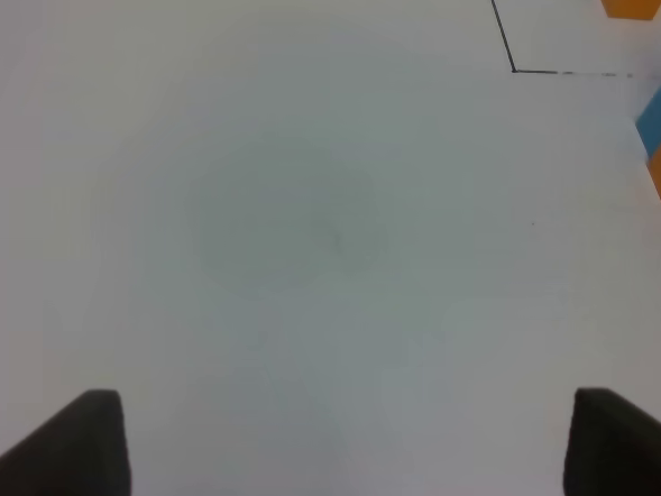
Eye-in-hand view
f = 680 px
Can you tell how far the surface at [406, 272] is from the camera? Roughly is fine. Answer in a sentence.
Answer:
It's about 408 millimetres away.
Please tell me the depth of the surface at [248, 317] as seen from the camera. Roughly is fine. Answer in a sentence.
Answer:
I'd say 381 millimetres.
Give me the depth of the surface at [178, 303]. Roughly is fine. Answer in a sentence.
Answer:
The depth is 381 millimetres.
